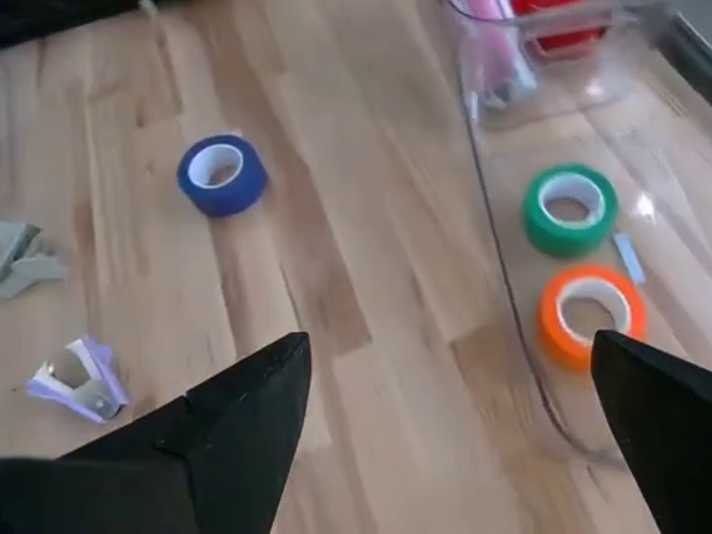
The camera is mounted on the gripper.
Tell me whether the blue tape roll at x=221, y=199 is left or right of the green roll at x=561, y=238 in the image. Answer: Left.
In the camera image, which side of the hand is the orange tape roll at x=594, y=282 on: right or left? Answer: Right.
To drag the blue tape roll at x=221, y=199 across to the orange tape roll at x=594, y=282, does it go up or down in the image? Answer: Down.
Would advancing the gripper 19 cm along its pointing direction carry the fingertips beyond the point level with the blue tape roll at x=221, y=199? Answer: No.
